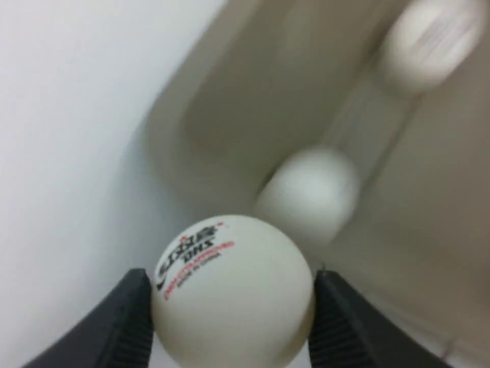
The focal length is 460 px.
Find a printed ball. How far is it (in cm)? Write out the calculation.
Location: (234, 302)
Opposite edges: (152, 291), (312, 291)
Size in the image = 312 - 152 = 160 px
Actual size ≈ 3.7 cm
Depth = focal length * actual size / size in the image = 460 * 3.7 / 160 = 10.6 cm
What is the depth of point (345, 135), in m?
0.25
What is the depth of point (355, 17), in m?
0.24
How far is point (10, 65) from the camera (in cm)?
24.7
